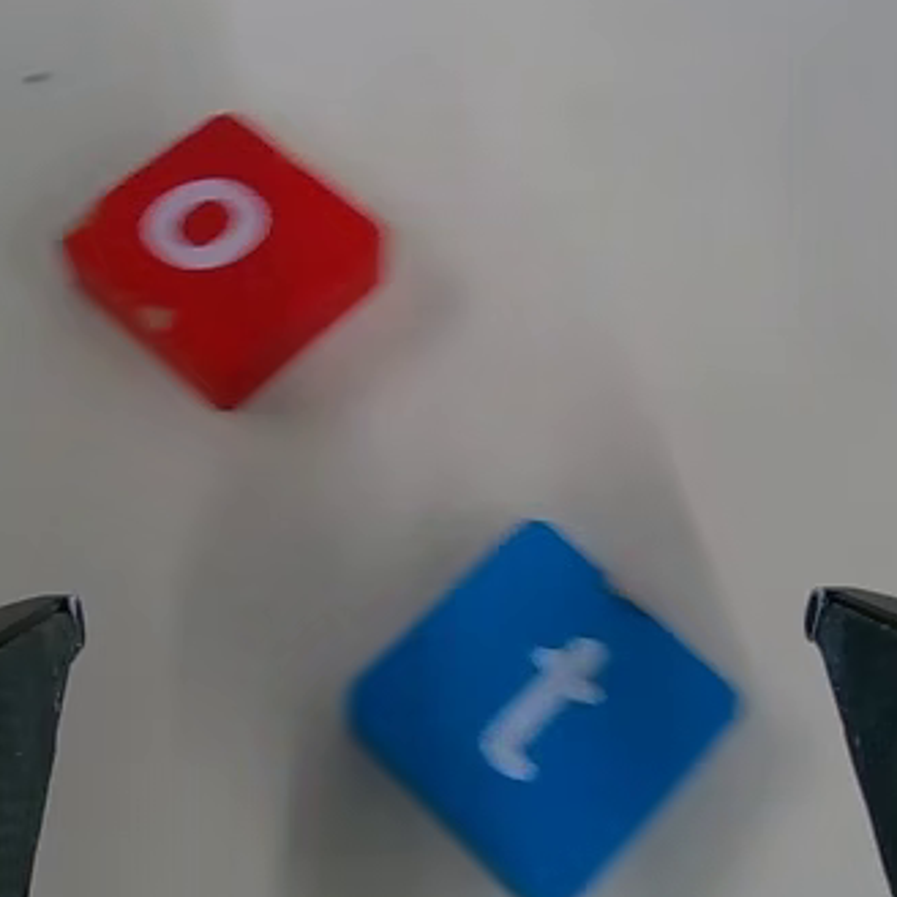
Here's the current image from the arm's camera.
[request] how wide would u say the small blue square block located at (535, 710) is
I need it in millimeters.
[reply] Best guess: 32 mm.
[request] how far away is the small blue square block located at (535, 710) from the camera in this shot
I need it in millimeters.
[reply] Approximately 118 mm.
